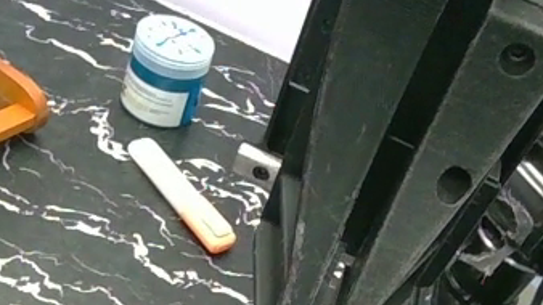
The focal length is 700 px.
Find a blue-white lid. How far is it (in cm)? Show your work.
Position in the image: (174, 44)
Edge pixels: (136, 37), (212, 56)
Size in the image = √((212 − 136)² + (56 − 37)²) = 78 px
Actual size ≈ 6.1 cm
Distance = focal length × actual size ÷ size in the image = 700 × 6.1 ÷ 78 = 54.7 cm
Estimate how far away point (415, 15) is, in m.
0.157
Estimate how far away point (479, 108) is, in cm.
16.3
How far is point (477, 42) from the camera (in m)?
0.157
